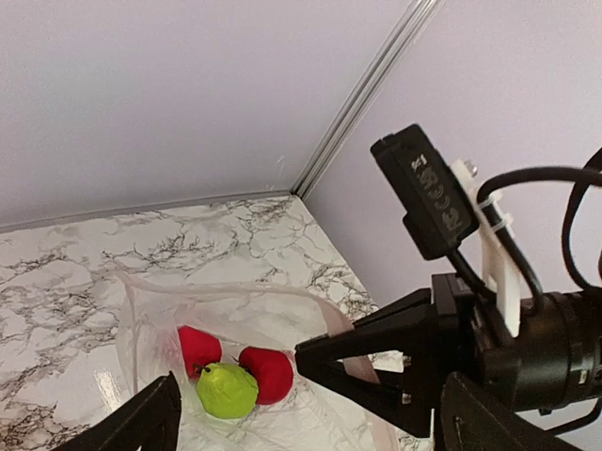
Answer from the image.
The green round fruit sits 9.6 inches from the gripper's fingertips.
